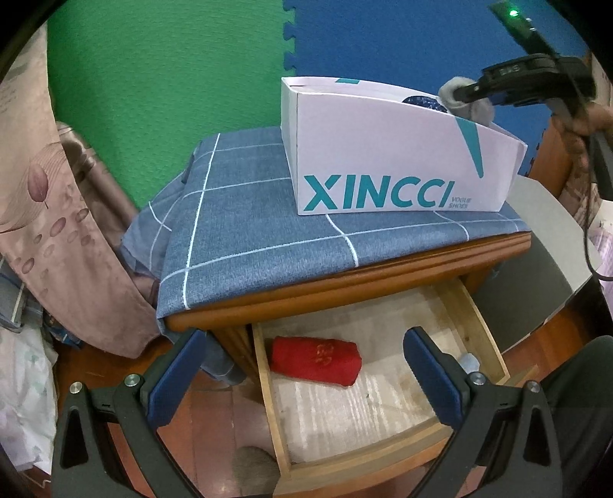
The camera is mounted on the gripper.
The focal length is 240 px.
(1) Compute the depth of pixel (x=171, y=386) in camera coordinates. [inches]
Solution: 2.7 in
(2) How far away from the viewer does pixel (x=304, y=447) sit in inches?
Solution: 10.2 in
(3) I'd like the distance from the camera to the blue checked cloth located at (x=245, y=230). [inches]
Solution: 8.1 in
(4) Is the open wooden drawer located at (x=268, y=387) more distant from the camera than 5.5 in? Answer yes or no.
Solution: yes
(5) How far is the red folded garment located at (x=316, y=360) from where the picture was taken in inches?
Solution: 12.2 in
